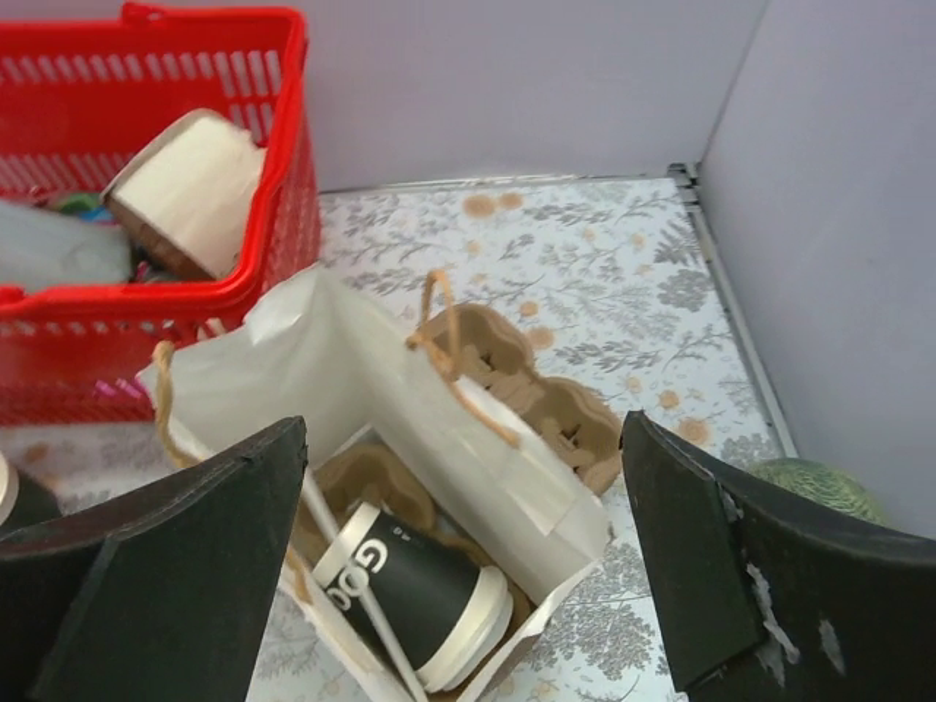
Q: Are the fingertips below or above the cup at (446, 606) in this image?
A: above
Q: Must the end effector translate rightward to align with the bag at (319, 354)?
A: no
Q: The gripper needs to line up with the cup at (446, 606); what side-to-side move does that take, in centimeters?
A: left 1.3 centimeters
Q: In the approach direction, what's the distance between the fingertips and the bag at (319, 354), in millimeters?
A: roughly 148 millimeters
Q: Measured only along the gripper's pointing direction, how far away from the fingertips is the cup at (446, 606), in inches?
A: roughly 1.3 inches
